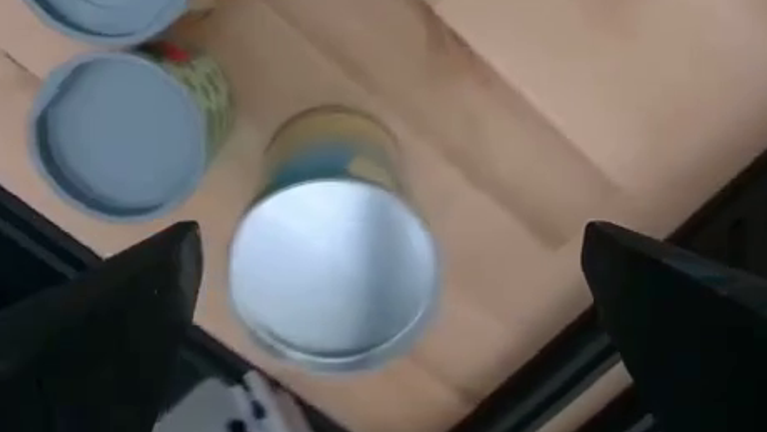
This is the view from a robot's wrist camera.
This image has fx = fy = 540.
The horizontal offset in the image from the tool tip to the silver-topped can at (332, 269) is 16 mm left.
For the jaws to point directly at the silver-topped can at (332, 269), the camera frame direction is down.
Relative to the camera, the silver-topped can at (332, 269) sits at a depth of 165 mm.
